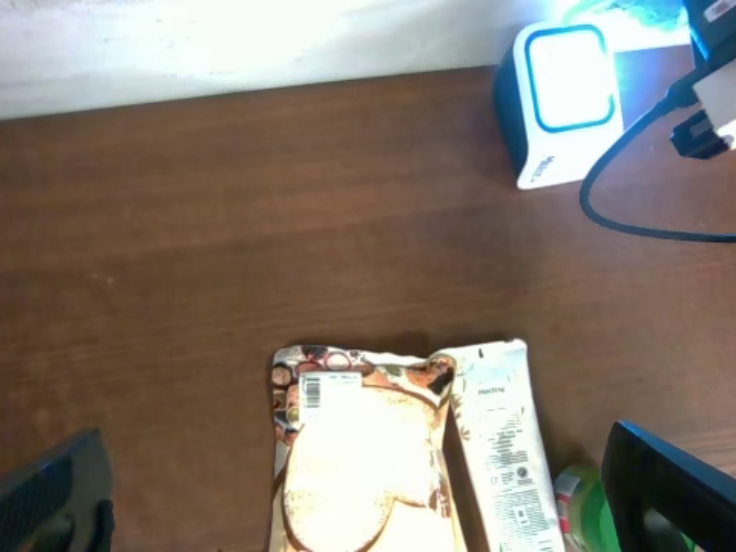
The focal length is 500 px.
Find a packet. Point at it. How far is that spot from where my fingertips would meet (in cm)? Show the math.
Where the fingertips would meet: pixel (357, 453), depth ≈ 9.5 cm
Packet: pixel (361, 400), depth ≈ 39.2 cm
Forward = object depth - fingertip depth = 39.2 - 9.5 = 29.7 cm
Right of the fingertips ≈ 0.0 cm
Down from the fingertips ≈ 6.4 cm
Total distance = √(forward² + right² + down²) = √(29.7² + 0.0² + 6.4²) = 30.4 cm
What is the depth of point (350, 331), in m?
0.43
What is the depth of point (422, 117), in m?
0.49
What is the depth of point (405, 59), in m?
0.48
